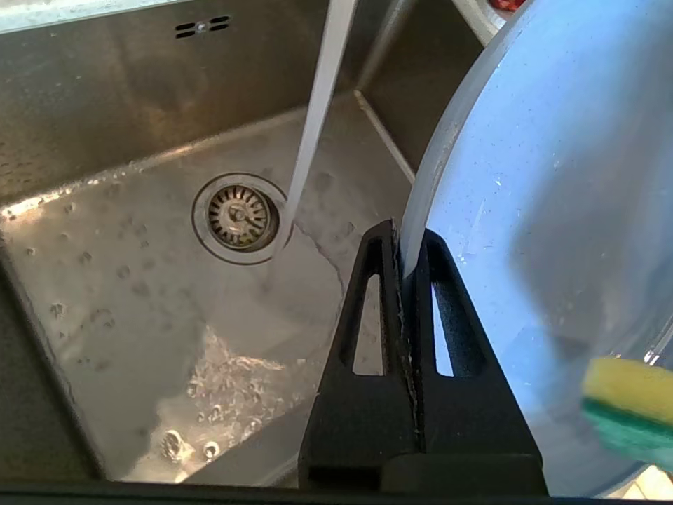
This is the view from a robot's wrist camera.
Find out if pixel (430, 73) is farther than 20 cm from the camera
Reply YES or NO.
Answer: YES.
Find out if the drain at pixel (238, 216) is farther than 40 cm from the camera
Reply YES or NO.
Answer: YES.
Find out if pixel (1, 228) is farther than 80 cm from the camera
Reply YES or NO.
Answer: NO.
